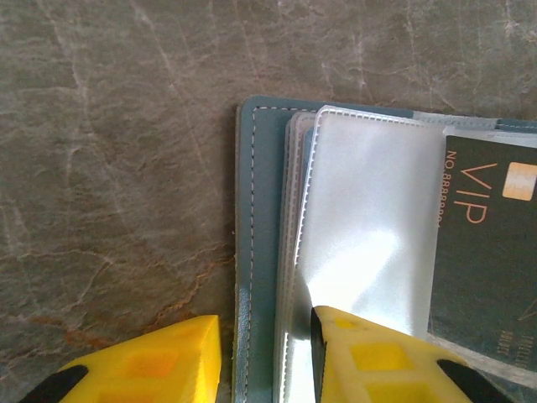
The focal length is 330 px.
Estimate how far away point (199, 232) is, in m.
0.088
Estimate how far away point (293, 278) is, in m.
0.090
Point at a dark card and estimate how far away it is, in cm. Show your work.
Location: (487, 244)
Edges: (482, 140), (482, 353)
Span in the image = 353 − 140 = 213 px
Actual span ≈ 6.9 cm
Depth = focal length × actual span / span in the image = 330 × 6.9 / 213 = 10.7 cm
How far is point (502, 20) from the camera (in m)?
0.124
